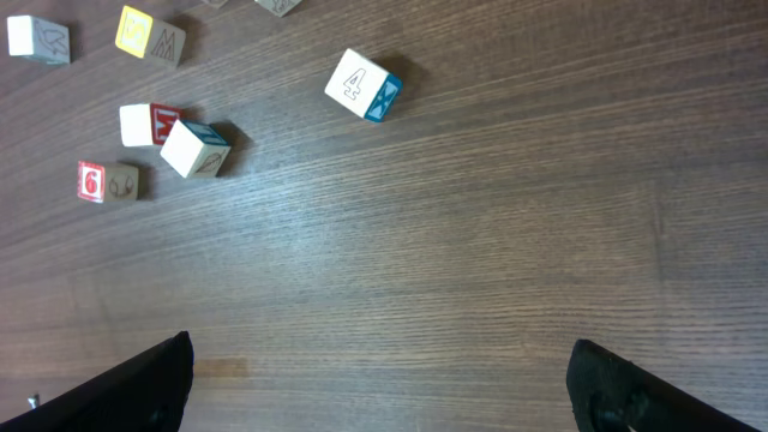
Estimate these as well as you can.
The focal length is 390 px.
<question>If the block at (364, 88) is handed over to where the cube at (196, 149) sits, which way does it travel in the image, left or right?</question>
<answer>left</answer>
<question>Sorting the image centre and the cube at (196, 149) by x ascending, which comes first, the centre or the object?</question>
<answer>the object</answer>
